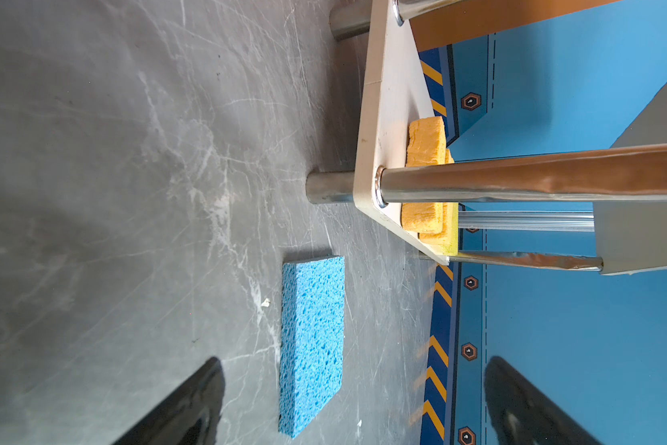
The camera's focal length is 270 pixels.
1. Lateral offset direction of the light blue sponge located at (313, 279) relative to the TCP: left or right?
left
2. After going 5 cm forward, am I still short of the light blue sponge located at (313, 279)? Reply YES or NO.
YES
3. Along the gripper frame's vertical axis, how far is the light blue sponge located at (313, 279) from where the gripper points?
5.1 cm down
